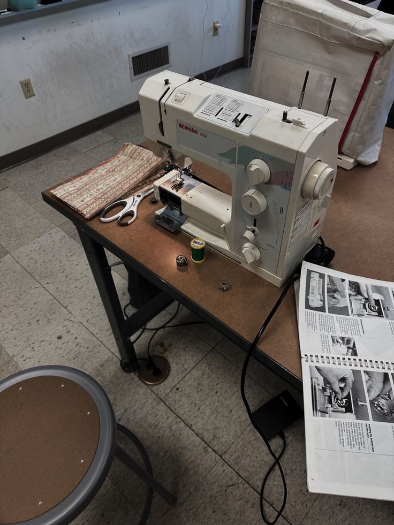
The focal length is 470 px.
- more remote of the black metal table leg located at <109, 299> and the sewing machine located at <253, 166>: the black metal table leg
- foreground pick, the folded fabric strip located at <111, 180> vs the surface at <189, 405>: the folded fabric strip located at <111, 180>
- the black metal table leg located at <109, 299> → the folded fabric strip located at <111, 180> length: 0.35 m
- depth of the surface at <282, 350>: 0.96 m
- depth of the scissors located at <126, 209>: 1.23 m
